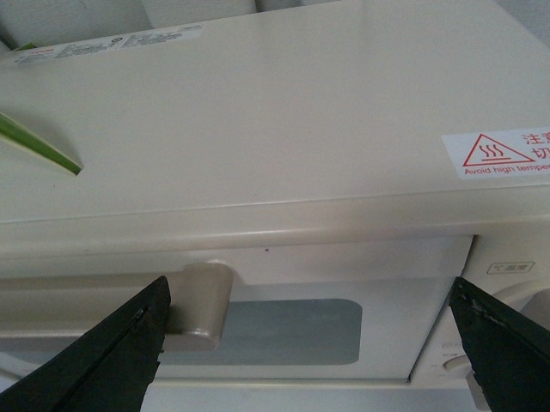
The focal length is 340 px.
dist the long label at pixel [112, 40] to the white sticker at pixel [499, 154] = 260 mm
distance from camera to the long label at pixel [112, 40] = 249 mm
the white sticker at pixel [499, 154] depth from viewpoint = 110 mm
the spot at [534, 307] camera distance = 121 mm
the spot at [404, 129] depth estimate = 126 mm
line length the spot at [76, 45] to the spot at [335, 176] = 248 mm
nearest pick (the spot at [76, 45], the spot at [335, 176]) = the spot at [335, 176]
